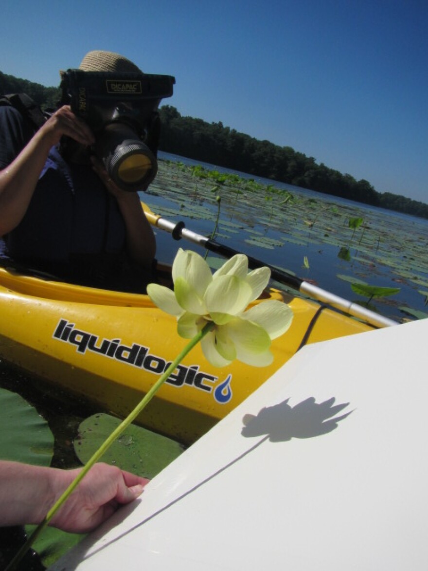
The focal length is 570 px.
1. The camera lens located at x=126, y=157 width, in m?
0.098 m.
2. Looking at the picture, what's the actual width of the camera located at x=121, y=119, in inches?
7.5 in.
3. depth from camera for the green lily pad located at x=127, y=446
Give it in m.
1.166 m.
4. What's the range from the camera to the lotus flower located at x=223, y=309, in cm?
61.4 cm.
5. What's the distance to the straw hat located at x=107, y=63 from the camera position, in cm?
138.0 cm.
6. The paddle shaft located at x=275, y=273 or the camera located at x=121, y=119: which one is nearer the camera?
The camera.
